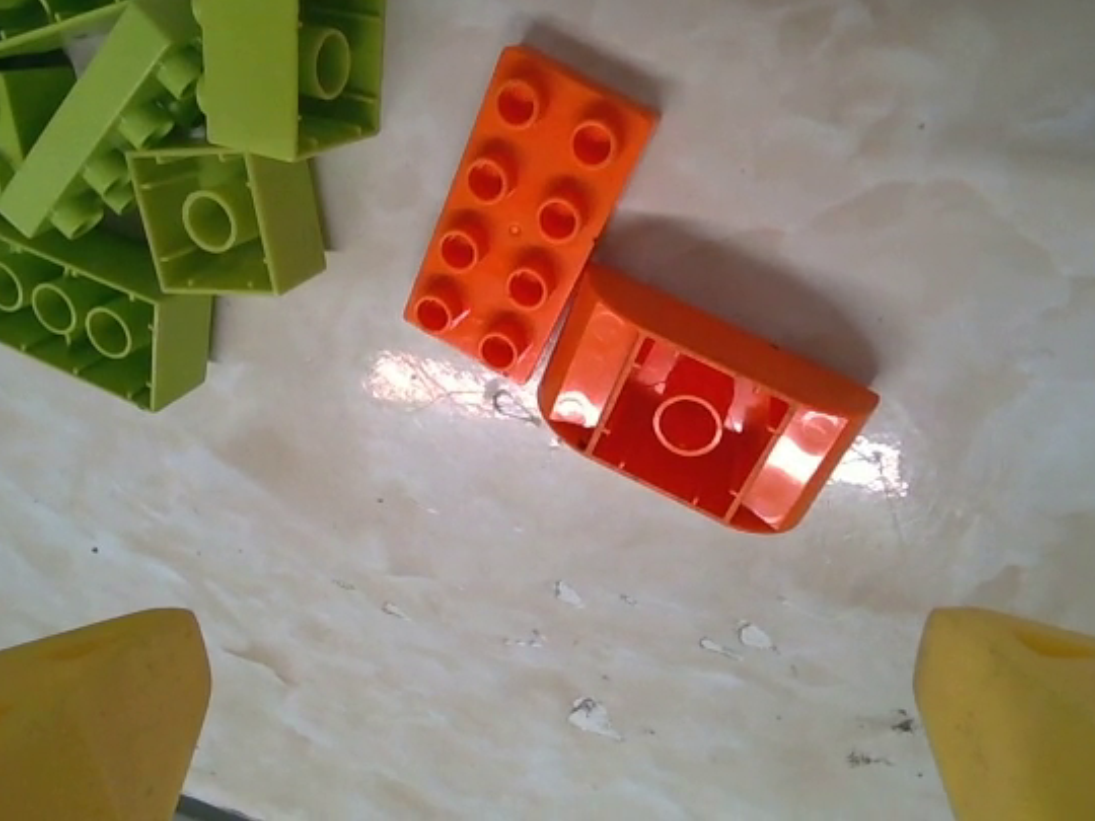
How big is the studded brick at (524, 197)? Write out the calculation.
Real span ≈ 6.2 cm
Edges: (452, 343), (585, 77)
Span in the image = √((585 − 452)² + (343 − 77)²) = 297 px
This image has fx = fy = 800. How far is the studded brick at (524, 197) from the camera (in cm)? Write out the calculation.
Depth = focal length × real span / span in the image = 800 × 6.2 / 297 = 16.7 cm
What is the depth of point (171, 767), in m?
0.086
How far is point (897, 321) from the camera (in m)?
0.155
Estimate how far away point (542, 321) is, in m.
0.166
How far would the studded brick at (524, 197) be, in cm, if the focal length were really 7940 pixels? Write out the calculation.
Depth = focal length × real span / span in the image = 7940 × 6.2 / 297 = 165.8 cm
